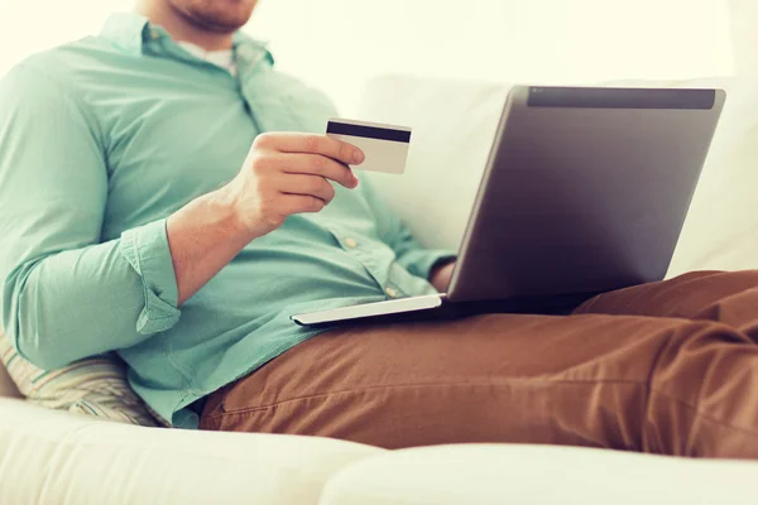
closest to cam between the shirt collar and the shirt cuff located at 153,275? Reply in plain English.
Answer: the shirt cuff
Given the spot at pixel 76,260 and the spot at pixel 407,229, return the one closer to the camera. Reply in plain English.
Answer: The closer one is the spot at pixel 76,260.
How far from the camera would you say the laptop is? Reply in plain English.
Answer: 1.2 meters from the camera.
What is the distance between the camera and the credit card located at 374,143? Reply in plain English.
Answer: About 1.2 meters.
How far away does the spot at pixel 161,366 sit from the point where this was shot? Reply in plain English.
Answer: The camera is 1.3 meters from the spot at pixel 161,366.
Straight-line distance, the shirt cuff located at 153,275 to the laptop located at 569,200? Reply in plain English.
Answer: About 0.4 meters.
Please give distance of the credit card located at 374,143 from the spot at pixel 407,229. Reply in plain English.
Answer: About 0.6 meters apart.
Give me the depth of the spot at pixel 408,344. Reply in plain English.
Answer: The depth is 1.2 meters.
